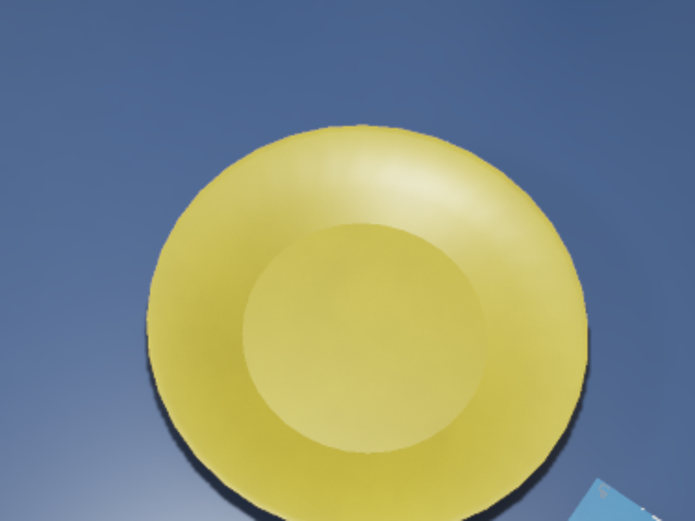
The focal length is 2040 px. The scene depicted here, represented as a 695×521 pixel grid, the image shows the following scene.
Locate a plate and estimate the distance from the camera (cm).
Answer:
(367, 330), 82.4 cm

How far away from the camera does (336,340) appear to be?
0.821 metres

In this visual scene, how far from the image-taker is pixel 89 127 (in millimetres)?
857

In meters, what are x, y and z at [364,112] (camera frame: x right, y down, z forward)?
(0.007, -0.063, 0.868)

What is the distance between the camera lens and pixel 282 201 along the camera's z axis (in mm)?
837

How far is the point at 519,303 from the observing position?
826 millimetres

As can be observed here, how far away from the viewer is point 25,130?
2.801ft

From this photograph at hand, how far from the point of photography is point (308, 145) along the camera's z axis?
0.840 meters

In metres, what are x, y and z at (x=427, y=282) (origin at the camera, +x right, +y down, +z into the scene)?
(0.032, 0.009, 0.834)

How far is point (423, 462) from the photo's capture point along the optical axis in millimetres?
799

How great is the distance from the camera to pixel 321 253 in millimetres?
836
